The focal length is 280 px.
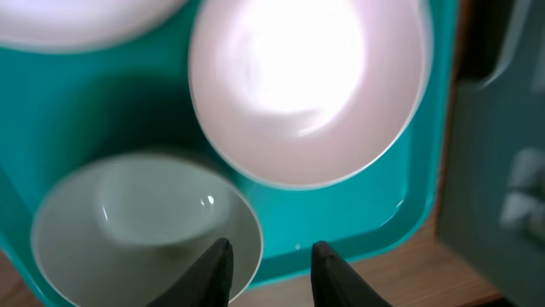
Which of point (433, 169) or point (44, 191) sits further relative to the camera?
point (433, 169)

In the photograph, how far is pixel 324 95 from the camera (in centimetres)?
18.4

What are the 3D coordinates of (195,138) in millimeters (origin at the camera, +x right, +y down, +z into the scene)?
(-52, -10, 185)

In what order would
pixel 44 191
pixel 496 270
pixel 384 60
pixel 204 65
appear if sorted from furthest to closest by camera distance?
pixel 496 270 > pixel 44 191 > pixel 384 60 > pixel 204 65

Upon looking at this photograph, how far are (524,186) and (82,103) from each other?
11.10 inches

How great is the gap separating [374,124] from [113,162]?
162 mm

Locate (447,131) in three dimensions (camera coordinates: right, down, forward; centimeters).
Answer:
(14.1, -1.8, 22.2)

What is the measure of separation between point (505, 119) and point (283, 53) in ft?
0.49

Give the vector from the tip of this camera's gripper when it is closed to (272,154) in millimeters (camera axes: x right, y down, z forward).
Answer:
(0, -33, 79)

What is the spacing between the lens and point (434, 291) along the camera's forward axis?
11.71 inches

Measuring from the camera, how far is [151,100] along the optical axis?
17.1 cm

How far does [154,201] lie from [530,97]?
247mm

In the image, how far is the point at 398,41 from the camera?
0.14m

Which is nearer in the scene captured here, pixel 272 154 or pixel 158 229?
pixel 272 154

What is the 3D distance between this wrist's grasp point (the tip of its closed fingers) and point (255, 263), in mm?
88

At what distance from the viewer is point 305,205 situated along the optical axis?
0.726 feet

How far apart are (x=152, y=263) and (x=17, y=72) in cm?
14.5

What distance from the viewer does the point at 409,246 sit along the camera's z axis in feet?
0.87

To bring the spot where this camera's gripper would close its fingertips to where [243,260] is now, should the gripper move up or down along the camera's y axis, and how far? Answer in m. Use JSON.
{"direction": "down", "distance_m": 0.038}

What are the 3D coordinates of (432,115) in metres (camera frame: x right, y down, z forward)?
(0.114, -0.028, 0.198)

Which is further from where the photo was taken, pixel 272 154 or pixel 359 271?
pixel 359 271

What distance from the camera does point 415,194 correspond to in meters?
0.23

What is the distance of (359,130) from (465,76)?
0.10 metres

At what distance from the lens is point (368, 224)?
240mm

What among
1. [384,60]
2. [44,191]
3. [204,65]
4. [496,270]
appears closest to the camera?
[204,65]

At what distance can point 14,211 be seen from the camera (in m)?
0.17

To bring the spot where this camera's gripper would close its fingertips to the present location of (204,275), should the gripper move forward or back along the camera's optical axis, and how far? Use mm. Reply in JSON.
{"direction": "back", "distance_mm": 28}
